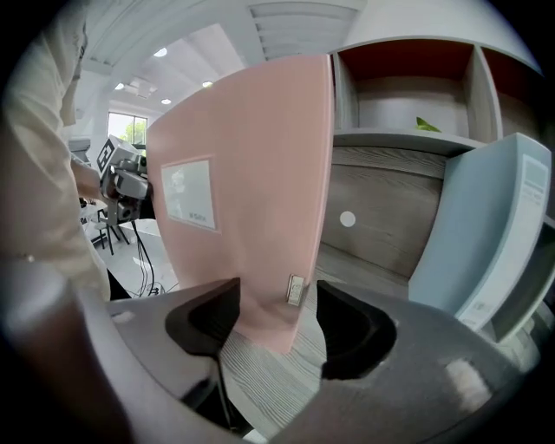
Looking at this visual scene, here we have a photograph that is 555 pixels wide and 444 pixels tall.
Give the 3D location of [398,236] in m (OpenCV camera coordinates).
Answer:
(0.324, 0.048, 0.274)

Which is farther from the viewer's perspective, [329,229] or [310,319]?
[329,229]

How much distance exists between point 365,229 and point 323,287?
0.354m

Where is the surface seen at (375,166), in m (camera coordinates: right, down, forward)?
(0.255, -0.133, 0.278)

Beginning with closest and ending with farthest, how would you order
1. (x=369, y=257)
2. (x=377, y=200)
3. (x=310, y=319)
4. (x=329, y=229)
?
(x=310, y=319), (x=377, y=200), (x=369, y=257), (x=329, y=229)

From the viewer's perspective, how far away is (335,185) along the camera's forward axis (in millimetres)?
387

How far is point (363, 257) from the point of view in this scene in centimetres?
36.1

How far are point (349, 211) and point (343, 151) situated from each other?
0.584 feet

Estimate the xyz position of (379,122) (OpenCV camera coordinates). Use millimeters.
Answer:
(266, -249, 242)

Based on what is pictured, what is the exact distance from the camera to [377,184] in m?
0.292

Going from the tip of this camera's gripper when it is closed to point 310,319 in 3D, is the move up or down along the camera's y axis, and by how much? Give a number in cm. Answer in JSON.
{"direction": "down", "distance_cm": 13.3}

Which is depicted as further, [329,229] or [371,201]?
[329,229]

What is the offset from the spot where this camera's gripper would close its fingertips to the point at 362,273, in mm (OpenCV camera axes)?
(244, 101, 202)

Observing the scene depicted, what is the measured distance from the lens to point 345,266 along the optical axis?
1.135ft

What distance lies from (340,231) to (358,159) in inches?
8.93

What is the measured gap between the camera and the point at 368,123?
0.263m

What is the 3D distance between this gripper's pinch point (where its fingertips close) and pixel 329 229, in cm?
38.2

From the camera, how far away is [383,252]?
0.310 meters

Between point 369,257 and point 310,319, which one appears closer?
point 310,319

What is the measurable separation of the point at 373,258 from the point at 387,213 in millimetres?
144

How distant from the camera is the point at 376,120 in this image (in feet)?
0.802

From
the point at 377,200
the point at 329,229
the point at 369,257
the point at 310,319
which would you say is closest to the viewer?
the point at 310,319

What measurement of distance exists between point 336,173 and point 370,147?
4.98 inches

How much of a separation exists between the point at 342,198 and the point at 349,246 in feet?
0.527

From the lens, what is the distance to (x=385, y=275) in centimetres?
28.7

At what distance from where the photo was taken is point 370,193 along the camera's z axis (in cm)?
31.2
